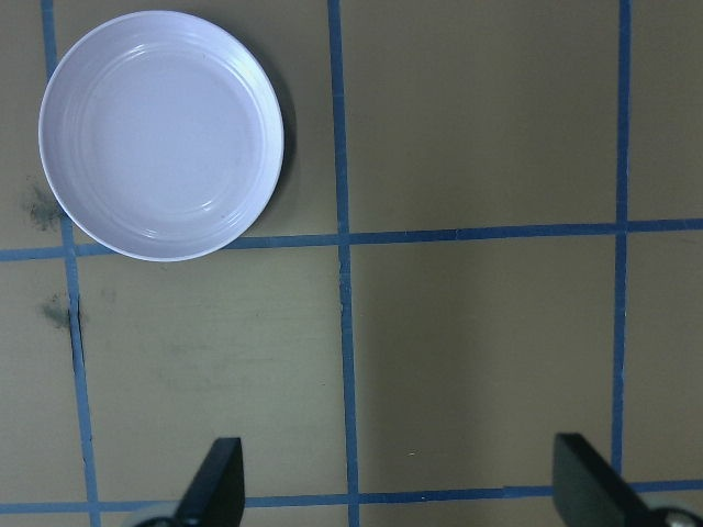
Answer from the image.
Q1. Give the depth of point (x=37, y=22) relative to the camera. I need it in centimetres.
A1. 42.2

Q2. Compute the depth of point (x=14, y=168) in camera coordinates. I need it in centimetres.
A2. 43.4

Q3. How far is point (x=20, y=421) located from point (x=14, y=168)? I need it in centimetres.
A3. 22.7

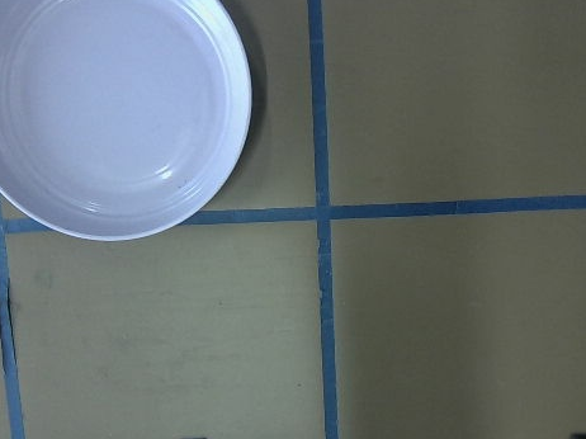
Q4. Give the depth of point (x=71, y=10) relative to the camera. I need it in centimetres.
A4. 42.3

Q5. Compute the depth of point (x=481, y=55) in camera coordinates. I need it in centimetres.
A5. 40.6

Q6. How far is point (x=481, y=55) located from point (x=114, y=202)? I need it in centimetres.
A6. 28.0

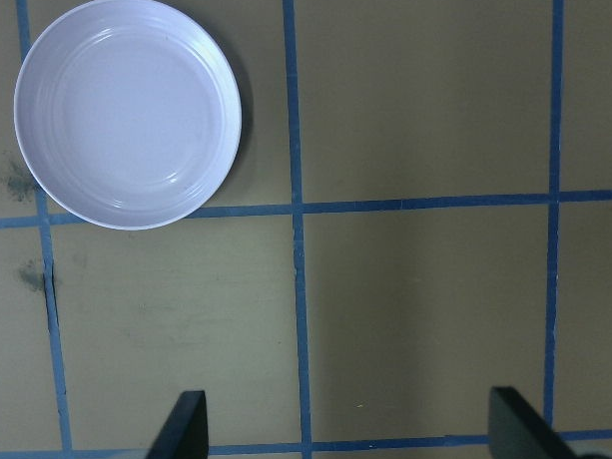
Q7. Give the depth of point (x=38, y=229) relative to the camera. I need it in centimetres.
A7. 43.8

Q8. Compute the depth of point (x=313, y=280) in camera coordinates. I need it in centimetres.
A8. 43.9

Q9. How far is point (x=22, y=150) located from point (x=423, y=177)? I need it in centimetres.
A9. 35.6

